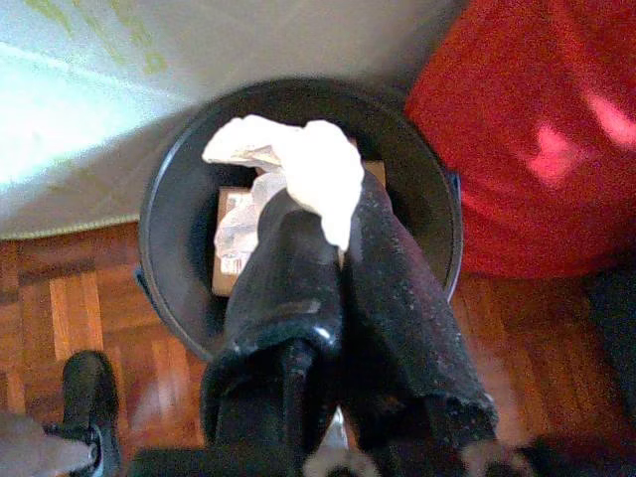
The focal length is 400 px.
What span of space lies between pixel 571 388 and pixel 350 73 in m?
0.581

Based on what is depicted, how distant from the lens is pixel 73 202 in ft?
1.796

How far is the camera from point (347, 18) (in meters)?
0.324

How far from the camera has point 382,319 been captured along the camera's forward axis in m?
0.055

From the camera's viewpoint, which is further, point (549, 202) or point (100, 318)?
point (100, 318)

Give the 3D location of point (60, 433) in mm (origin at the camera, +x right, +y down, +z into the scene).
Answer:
(-333, 255, 521)

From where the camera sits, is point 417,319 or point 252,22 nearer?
point 417,319

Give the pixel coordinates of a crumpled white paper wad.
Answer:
[298, 164]

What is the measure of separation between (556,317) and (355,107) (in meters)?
0.489

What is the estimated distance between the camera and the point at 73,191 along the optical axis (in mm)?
515

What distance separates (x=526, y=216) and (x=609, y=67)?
0.192m

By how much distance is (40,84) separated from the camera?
0.322m

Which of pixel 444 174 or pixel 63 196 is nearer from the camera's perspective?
pixel 444 174

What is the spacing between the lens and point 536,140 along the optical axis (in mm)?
292

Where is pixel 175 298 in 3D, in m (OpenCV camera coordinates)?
(-0.140, 0.061, 0.398)

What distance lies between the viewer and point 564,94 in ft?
0.814

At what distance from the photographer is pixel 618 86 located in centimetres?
22.9

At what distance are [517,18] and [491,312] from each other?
507 millimetres
